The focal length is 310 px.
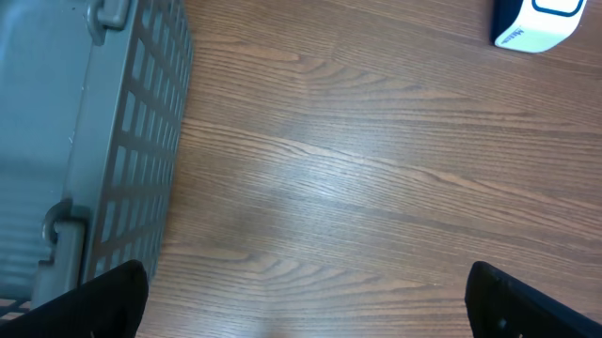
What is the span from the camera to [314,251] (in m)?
0.419

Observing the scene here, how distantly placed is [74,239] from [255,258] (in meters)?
0.278

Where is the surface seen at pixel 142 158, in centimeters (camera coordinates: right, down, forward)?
(-12.9, -1.0, 24.4)

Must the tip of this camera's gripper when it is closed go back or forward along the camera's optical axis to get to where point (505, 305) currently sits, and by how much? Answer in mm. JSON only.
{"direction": "back", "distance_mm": 23}

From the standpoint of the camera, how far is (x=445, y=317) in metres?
0.434

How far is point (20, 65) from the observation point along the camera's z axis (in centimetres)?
38.4

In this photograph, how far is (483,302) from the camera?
3.12 inches

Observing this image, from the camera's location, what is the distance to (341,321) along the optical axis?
1.369 feet

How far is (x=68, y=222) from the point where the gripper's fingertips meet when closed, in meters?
0.129

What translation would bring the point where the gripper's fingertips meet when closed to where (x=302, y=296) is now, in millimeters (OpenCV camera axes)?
(0, 138, 318)

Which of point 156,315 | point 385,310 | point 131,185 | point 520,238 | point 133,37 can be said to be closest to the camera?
point 133,37

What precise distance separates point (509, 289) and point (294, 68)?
40.2 cm

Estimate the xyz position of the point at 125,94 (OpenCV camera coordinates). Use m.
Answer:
(-0.107, -0.046, 0.183)

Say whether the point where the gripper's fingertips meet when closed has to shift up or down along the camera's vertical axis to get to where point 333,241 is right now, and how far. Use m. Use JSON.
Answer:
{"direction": "down", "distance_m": 0.065}

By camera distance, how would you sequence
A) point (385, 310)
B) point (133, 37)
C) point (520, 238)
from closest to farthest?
point (133, 37) → point (385, 310) → point (520, 238)

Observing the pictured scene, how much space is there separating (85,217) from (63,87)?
1.054 feet

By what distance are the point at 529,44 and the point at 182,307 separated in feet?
2.034

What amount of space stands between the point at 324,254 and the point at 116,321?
1.160ft

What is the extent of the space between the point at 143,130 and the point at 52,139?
0.248 meters

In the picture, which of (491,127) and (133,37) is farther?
(491,127)

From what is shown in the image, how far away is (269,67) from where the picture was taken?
0.427 metres

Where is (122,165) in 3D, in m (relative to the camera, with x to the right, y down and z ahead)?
(-0.118, -0.003, 0.199)

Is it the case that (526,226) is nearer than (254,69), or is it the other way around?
(254,69)

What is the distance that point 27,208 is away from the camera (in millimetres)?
376

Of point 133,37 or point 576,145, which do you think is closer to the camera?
point 133,37

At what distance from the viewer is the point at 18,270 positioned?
37.1 cm

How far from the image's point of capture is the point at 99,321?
7.7 centimetres
